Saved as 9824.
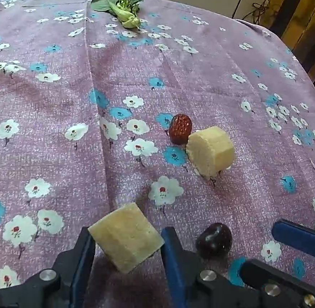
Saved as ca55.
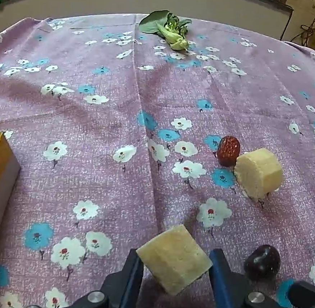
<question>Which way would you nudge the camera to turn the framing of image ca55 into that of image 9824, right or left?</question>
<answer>right</answer>
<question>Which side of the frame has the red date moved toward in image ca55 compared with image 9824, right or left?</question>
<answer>right</answer>
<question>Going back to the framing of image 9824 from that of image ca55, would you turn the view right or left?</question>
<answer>right</answer>
